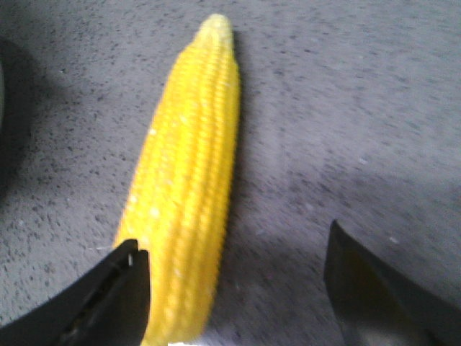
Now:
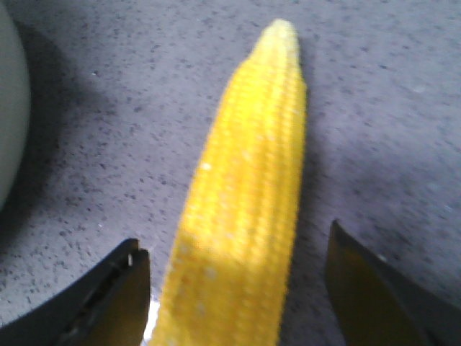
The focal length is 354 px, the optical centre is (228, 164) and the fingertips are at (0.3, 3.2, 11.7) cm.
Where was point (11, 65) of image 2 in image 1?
out of view
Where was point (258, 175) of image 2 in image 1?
[193, 134]
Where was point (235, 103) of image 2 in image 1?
[176, 79]
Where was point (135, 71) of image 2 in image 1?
[98, 67]
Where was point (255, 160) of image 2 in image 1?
[191, 122]
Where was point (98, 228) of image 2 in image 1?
[66, 201]
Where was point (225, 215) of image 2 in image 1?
[165, 166]
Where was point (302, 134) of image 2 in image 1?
[234, 103]
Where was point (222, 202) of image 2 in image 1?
[164, 157]
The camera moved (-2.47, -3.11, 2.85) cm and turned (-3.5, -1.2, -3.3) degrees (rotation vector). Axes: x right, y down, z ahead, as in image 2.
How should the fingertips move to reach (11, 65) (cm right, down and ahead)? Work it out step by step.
Same point in image 1: out of view, so can't triangulate
Estimated depth ≈ 18.0 cm
Right of the camera = (x - centre x) * depth / focal length = (11 - 228) * 18.0 / 354 = -11.0 cm
Down from the camera = (y - centre y) * depth / focal length = (65 - 164) * 18.0 / 354 = -5.0 cm
From the fingertips = (right, down, depth) - fingertips = (-11.0, -5.0, 18.0) - (0.3, 3.2, 11.7) = (-11.3, -8.2, 6.3) cm
Between the fingers? no
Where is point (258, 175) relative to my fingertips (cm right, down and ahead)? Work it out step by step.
Same point in image 1: (193, 134)
Lens distortion: small
Corrected for the turn = (193, 134) rotated by (3.5, 1.2, 3.3) degrees = (203, 110)
Shift in y = 110 - 175 = -65 px
Pixels from centre = 110 - 164 = -54 px
Depth = (focal length * move down - pixels from centre * move ahead) / shift = (354 * (-3.11) - (-54) * 2.85) / (-65) = (-1100.94 - (-153.9)) / (-65) = -947.04 / (-65) = 14.6 cm
Right of the camera = (x - centre x) * depth / focal length = (258 - 228) * 14.6 / 354 = 1.2 cm
Down from the camera = (y - centre y) * depth / focal length = (175 - 164) * 14.6 / 354 = 0.5 cm
From the fingertips = (right, down, depth) - fingertips = (1.2, 0.5, 14.6) - (0.3, 3.2, 11.7) = (0.9, -2.7, 2.9) cm
Between the fingers? no
